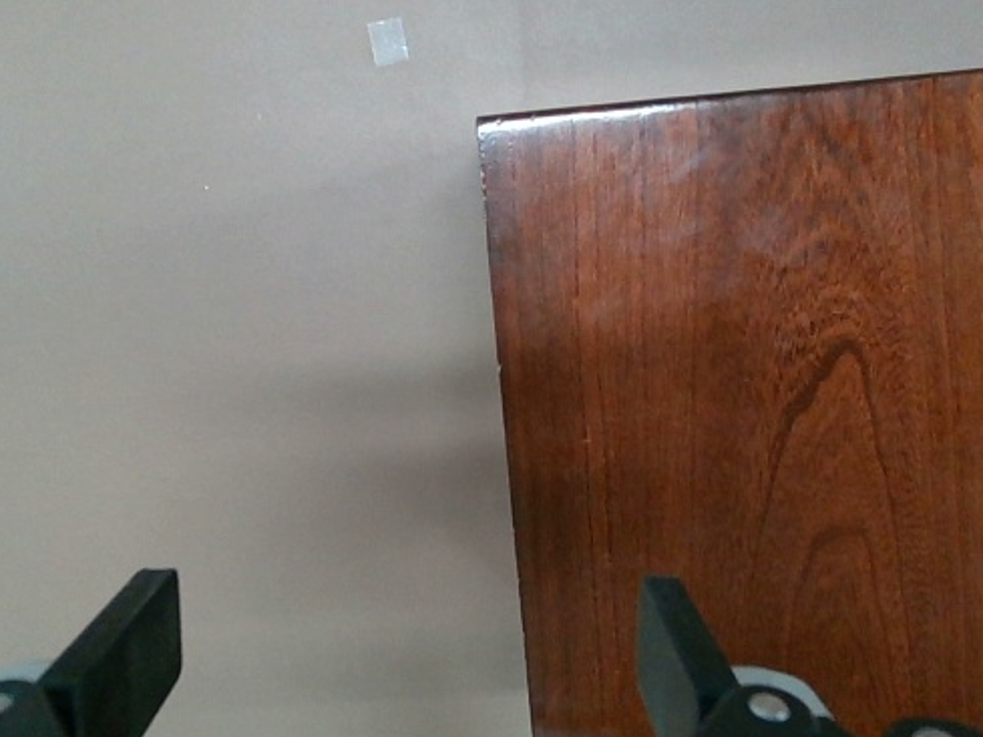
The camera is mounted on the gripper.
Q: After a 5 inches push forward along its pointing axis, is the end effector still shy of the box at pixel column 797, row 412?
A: yes
